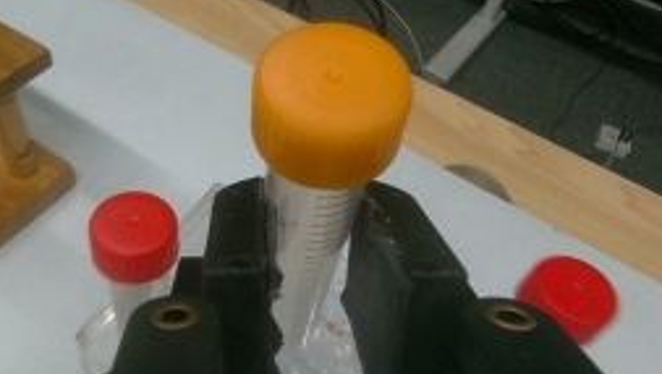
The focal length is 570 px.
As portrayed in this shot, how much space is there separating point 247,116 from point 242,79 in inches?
1.37

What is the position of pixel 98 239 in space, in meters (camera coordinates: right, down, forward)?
(-0.053, 0.012, 0.123)

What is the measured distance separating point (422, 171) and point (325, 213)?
0.870 ft

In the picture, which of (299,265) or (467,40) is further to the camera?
(467,40)

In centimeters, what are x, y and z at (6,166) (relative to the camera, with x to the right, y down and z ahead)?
(-15.6, -1.0, 25.5)

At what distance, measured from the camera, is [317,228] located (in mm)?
89

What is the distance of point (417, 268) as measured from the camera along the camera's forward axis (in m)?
0.078

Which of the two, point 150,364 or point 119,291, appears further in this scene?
point 119,291

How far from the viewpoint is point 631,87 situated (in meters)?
1.611

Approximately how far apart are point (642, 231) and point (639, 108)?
1331 mm

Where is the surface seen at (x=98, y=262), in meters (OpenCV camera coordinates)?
(-0.054, 0.018, 0.126)

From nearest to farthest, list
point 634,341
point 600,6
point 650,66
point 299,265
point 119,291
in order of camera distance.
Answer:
1. point 299,265
2. point 119,291
3. point 634,341
4. point 650,66
5. point 600,6

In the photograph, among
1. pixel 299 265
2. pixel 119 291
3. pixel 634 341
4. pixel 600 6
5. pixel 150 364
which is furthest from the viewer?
pixel 600 6

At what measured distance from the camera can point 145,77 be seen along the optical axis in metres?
0.348

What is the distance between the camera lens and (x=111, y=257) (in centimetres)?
12.3

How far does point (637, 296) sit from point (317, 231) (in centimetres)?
28.2

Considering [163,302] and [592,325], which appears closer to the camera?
[163,302]

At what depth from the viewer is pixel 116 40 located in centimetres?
36.6

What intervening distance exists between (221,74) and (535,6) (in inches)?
64.02

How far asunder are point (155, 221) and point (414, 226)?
6.7 cm

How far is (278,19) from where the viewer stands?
452 mm

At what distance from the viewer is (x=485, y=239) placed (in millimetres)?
321

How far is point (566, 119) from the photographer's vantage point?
1464mm
